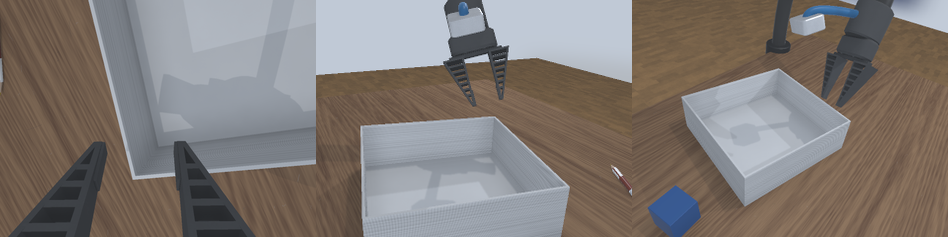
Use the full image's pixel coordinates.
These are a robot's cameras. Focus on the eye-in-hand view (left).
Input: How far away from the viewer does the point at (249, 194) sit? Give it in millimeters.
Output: 251 mm
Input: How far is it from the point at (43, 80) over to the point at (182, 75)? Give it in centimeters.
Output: 18.0 cm
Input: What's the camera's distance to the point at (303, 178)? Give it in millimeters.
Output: 233 mm
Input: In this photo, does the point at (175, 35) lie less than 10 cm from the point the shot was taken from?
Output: no
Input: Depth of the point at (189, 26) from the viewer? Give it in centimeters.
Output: 22.8 cm
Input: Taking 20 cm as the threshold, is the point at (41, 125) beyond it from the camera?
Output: yes
